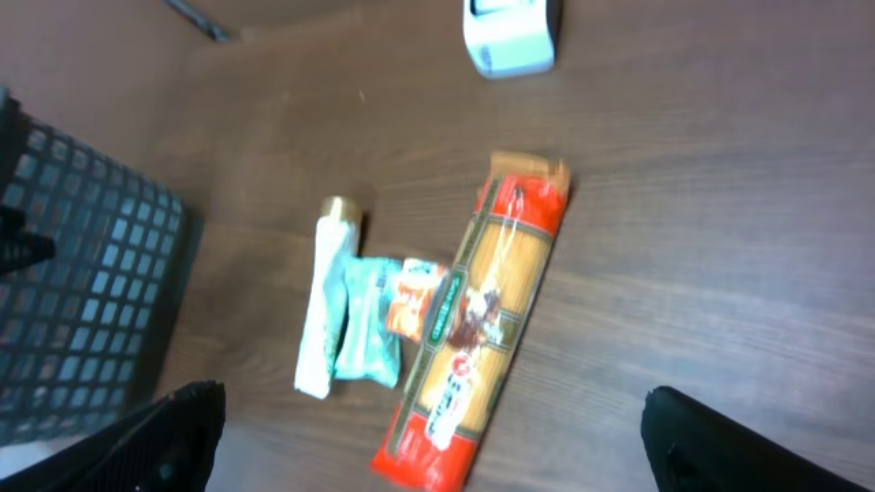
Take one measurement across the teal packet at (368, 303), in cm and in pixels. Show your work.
Real span: about 12.5 cm
Edge pixels: (367, 377), (369, 258)
Span in pixels = sqrt((369 - 367)^2 + (377 - 258)^2) = 119 px
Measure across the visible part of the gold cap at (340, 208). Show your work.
Real span: about 4.3 cm
Edge pixels: (323, 205), (361, 212)
Span in pixels = sqrt((361 - 323)^2 + (212 - 205)^2) = 39 px
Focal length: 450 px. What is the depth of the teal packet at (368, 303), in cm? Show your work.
Depth = focal length * real span / span in pixels = 450 * 12.5 / 119 = 47.3 cm
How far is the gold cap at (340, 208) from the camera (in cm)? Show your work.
Depth = focal length * real span / span in pixels = 450 * 4.3 / 39 = 49.6 cm
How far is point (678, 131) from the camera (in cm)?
38.1
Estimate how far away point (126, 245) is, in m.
0.594
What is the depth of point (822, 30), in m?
0.351
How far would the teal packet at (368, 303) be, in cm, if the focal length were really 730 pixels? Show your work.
Depth = focal length * real span / span in pixels = 730 * 12.5 / 119 = 76.7 cm
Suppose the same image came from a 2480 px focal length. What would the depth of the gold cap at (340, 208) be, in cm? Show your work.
Depth = focal length * real span / span in pixels = 2480 * 4.3 / 39 = 273.4 cm
